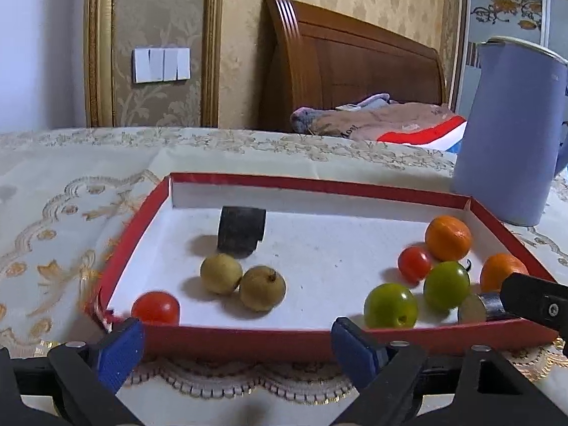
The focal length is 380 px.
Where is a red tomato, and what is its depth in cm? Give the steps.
Location: (156, 307)
Endpoints: (132, 306), (180, 308)
Size in the image = sqrt((180 - 132)^2 + (308 - 306)^2) = 48 px
True size ≈ 2.6 cm
Depth = focal length * true size / size in the image = 380 * 2.6 / 48 = 20.6 cm
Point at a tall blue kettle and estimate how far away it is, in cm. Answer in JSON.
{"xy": [516, 131], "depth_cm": 34.9}
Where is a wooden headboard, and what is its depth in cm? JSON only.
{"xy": [341, 67], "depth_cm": 134.8}
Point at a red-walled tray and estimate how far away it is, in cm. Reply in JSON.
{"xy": [242, 343], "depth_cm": 18.0}
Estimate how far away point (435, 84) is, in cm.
211.6
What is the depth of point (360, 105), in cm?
141.7
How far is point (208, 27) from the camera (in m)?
0.945
